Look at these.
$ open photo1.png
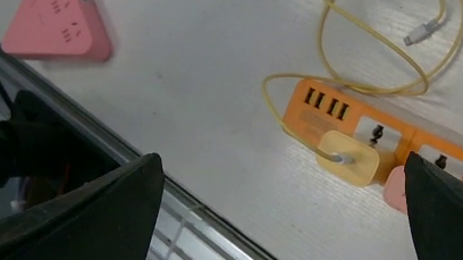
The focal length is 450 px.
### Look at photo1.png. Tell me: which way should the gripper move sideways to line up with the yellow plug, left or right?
right

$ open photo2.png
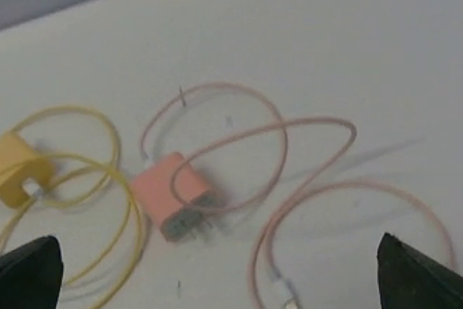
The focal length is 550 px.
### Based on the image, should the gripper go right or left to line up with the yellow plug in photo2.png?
left

